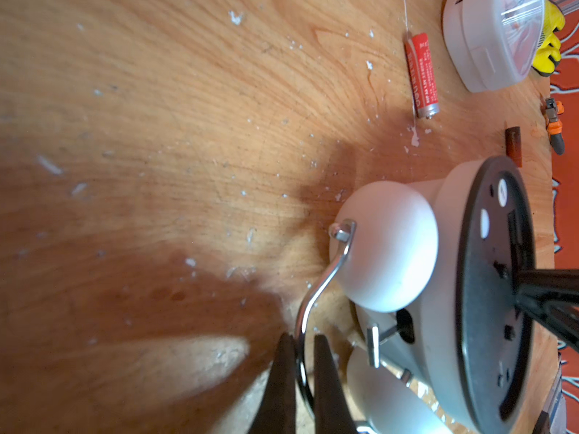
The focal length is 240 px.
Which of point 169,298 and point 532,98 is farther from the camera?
point 532,98

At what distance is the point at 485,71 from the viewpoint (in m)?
0.18

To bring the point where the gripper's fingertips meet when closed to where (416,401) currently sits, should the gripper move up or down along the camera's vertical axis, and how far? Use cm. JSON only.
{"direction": "down", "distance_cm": 2.0}

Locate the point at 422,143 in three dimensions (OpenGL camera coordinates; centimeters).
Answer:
(9.7, 5.0, -16.7)

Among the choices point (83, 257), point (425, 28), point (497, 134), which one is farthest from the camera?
point (497, 134)

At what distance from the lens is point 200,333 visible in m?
0.09

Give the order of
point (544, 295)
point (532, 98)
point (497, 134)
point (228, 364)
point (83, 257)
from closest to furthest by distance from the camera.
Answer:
point (83, 257)
point (228, 364)
point (544, 295)
point (497, 134)
point (532, 98)

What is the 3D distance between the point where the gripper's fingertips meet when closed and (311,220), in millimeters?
49

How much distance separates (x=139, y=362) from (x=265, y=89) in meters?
0.10

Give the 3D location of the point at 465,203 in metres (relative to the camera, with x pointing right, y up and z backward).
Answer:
(0.068, 0.005, -0.087)

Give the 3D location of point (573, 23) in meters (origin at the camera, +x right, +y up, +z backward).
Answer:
(0.632, 0.404, -0.470)

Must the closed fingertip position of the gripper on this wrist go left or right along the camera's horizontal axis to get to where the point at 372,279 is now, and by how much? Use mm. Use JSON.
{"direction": "right", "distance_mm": 21}

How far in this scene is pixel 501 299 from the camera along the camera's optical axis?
0.343 ft

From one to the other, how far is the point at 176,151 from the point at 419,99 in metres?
0.15

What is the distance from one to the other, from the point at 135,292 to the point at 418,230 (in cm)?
9.1

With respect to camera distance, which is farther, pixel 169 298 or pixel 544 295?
pixel 544 295

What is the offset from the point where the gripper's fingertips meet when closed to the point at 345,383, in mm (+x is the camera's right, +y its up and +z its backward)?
(19, -31, -27)

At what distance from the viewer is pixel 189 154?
0.273 feet

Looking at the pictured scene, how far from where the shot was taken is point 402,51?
153mm

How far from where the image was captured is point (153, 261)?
0.08 metres

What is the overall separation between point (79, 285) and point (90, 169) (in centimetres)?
2.9

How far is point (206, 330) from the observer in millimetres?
86

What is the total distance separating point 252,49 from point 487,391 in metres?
0.16

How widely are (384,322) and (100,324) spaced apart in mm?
100

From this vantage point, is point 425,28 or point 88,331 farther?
point 425,28

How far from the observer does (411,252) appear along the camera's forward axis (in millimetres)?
80

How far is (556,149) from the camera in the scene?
450 millimetres
